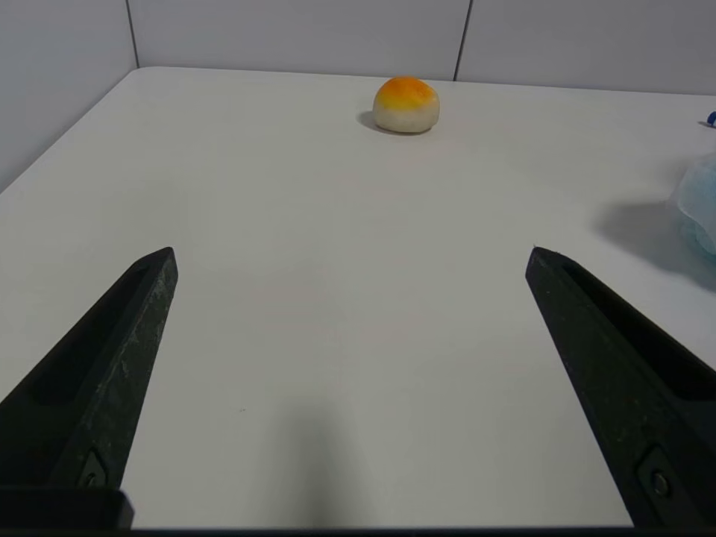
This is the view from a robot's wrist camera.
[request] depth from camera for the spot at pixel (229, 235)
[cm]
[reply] 32 centimeters.
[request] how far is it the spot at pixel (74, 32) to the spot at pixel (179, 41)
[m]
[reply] Close to 0.16 meters.
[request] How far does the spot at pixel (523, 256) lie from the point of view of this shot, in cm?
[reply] About 33 centimeters.
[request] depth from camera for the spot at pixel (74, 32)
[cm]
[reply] 43 centimeters from the camera.
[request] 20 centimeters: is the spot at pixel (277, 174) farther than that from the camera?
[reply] yep
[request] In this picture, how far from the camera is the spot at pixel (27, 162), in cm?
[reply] Around 38 centimeters.
